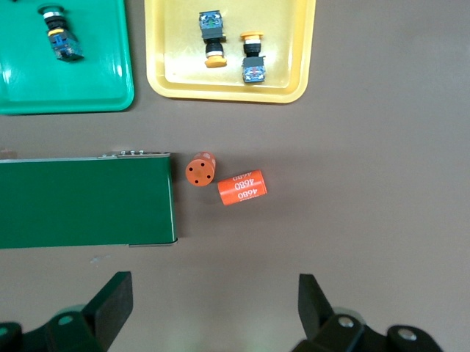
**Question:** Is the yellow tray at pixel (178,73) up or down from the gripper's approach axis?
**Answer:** up

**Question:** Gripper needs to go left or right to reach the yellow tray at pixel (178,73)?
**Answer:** left

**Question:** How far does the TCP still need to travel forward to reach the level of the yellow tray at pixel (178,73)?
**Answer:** about 35.2 centimetres

